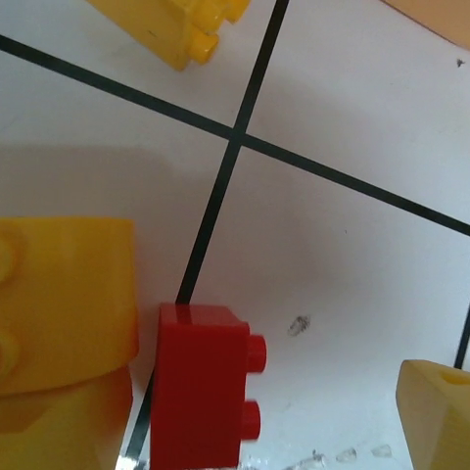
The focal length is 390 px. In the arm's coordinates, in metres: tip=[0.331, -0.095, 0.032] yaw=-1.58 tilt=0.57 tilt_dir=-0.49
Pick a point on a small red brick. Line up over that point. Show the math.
Small red brick: pixel (204, 387)
Going straight down, the gripper lands at: (264, 378)
Error right in the picture ~ -0.015 m
Error up in the picture ~ 0.002 m
Picture right, in the arm's axes = (cos(yaw), sin(yaw)) = (cos(-1.58), sin(-1.58)) = (-0.009, -1.000)
Picture up, in the arm's axes = (-sin(yaw), cos(yaw)) = (1.000, -0.009)
Move = error right * picture right + error up * picture up = -0.015 * (-0.009, -1.000) + 0.002 * (1.000, -0.009) = (0.002, 0.015) m
Goal = tip + move = (0.331, -0.095) + (0.002, 0.015) = (0.333, -0.080) m
Distance to move = sqrt(0.002**2 + 0.015**2) = 0.015 m
Lined up before the move (within 0.02 m)? 0.015 < 0.02, so yes
